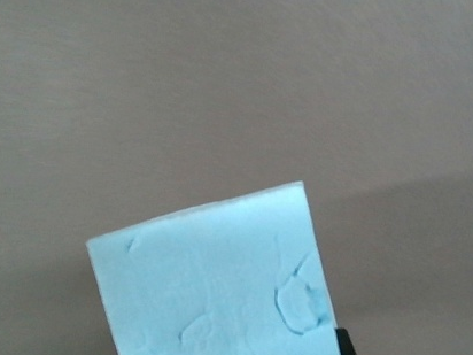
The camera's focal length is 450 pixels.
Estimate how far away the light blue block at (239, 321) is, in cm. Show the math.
True size ≈ 5.6 cm
Edges: (118, 352), (329, 299)
Apparent size = √((329 − 118)² + (352 − 299)²) = 218 px
Distance from the camera = focal length × true size ÷ apparent size = 450 × 5.6 ÷ 218 = 11.6 cm
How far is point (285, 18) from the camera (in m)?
0.256
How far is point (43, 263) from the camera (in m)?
0.283
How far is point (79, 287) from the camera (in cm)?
28.5
